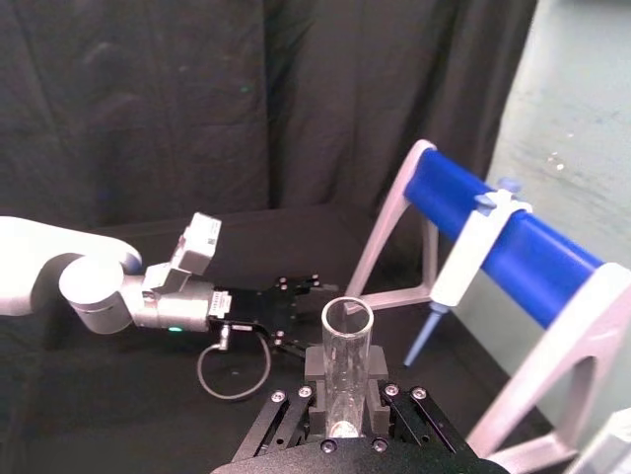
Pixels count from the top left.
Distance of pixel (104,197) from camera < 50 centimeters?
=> No.
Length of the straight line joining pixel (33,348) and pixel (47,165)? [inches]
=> That's roughly 13.9 inches.
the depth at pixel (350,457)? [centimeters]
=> Estimated at 9.7 centimeters.
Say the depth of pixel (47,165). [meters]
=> That's 0.700 meters.
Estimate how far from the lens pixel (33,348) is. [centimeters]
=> Close to 51.3 centimeters.
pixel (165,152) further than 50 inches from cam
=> No.
